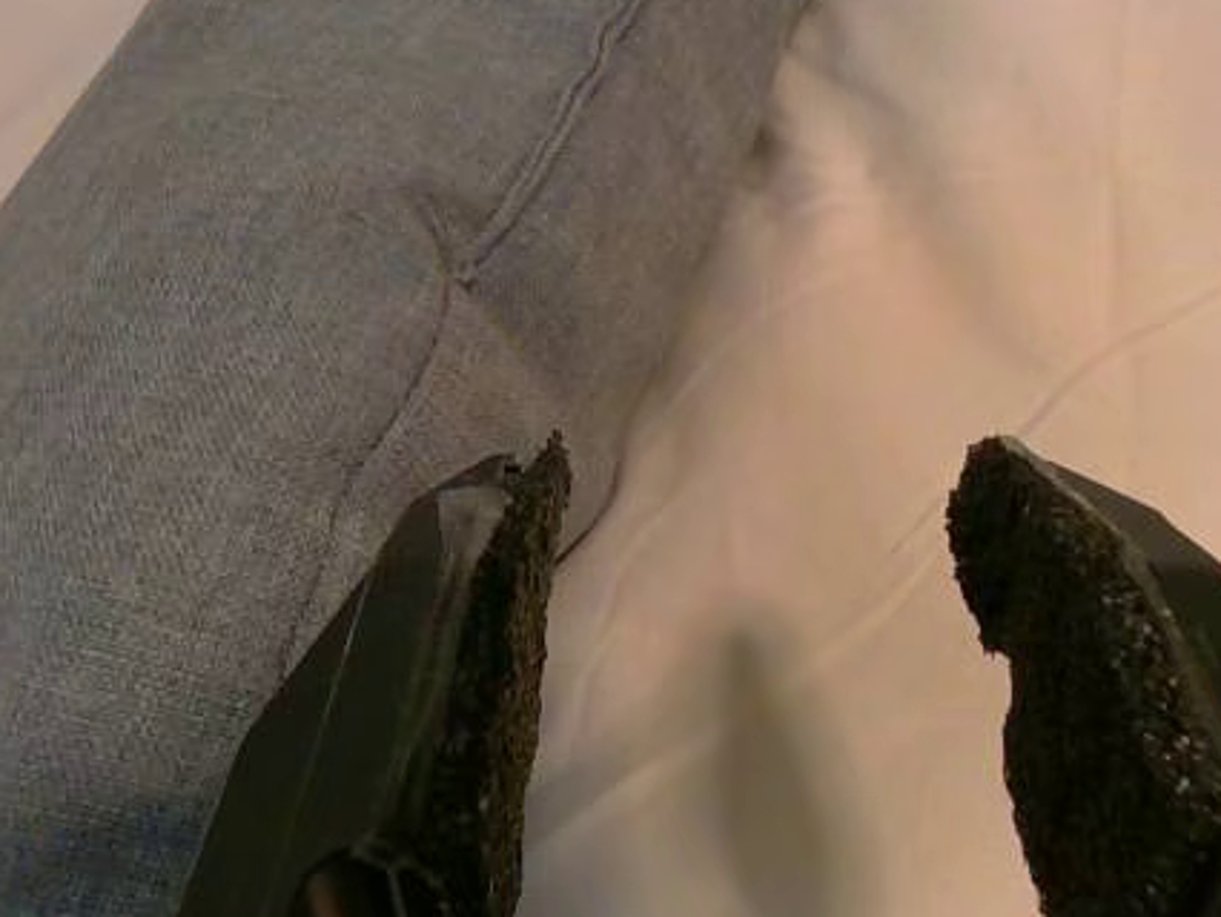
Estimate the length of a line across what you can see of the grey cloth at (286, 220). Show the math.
True size ≈ 12.6 cm
Endpoints: (95, 82), (615, 458)
Size in pixels = √((615 − 95)² + (458 − 82)²) = 642 px
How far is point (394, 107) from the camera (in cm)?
19.1
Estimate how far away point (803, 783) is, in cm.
20.2
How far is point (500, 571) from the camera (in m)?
0.09
